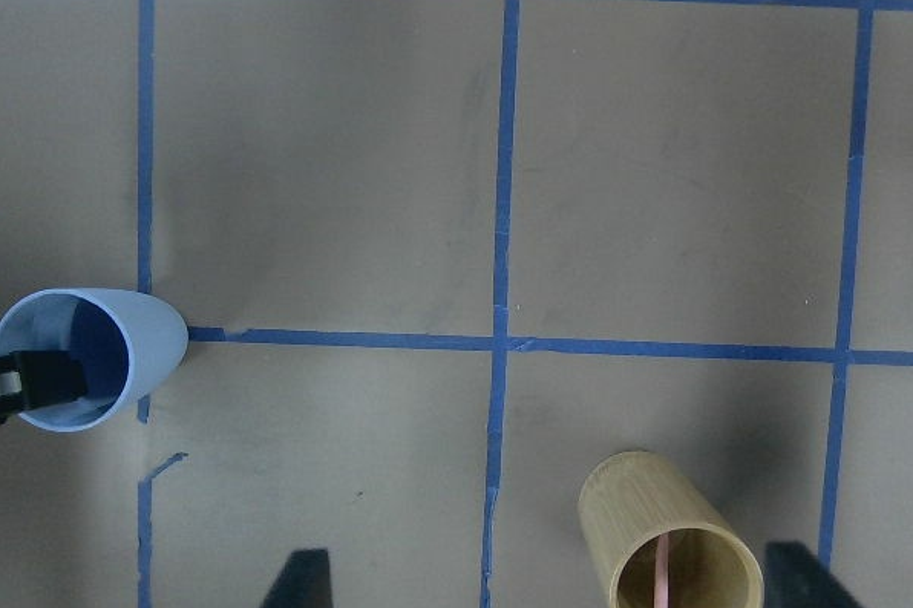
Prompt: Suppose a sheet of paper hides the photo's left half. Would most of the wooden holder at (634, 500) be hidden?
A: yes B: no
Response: B: no

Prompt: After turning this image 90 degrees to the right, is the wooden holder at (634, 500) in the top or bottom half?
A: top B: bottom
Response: B: bottom

